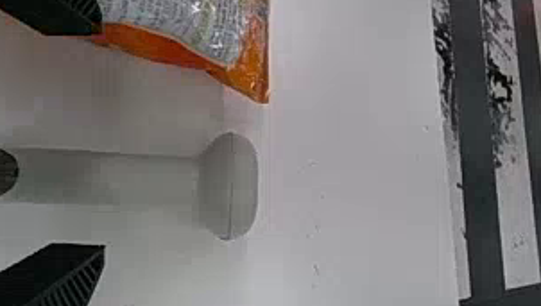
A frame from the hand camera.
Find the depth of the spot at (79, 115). 243 mm
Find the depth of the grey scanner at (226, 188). 215 mm
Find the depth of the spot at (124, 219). 252 mm
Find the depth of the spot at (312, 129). 360 mm
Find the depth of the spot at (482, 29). 2241 mm
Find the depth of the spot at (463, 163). 1948 mm
